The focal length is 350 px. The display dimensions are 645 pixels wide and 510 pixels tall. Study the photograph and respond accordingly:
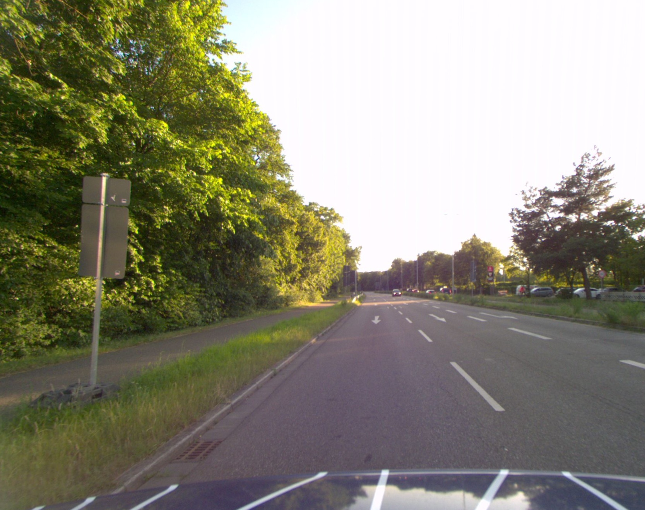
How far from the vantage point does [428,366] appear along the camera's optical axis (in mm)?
7116

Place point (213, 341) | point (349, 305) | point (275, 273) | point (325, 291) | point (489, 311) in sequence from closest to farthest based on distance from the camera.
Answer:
point (213, 341)
point (489, 311)
point (275, 273)
point (349, 305)
point (325, 291)

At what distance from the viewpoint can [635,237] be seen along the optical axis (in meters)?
47.3

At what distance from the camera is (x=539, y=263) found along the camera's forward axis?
3139cm

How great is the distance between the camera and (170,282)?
530 inches

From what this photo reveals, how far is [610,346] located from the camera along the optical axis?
782cm

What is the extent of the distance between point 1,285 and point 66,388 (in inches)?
131

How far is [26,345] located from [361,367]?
707 cm

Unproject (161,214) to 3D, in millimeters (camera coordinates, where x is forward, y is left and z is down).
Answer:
(11514, 4492, -1090)

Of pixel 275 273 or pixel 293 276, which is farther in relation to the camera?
pixel 293 276

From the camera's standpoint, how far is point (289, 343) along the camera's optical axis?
29.6 feet

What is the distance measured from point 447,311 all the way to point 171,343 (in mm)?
17453

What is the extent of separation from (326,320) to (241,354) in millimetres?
8728

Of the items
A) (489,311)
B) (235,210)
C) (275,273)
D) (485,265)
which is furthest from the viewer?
(485,265)

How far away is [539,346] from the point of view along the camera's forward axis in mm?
8438

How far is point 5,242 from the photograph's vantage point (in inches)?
345

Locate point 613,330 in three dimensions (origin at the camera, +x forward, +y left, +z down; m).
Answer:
(10.12, -9.81, 2.47)

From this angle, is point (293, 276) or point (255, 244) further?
point (293, 276)

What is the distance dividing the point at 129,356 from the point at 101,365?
0.95 meters

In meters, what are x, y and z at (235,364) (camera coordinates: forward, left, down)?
(7.59, 1.73, 2.32)

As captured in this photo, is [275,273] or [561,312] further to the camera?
[275,273]

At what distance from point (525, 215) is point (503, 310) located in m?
17.9

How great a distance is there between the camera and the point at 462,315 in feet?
63.2
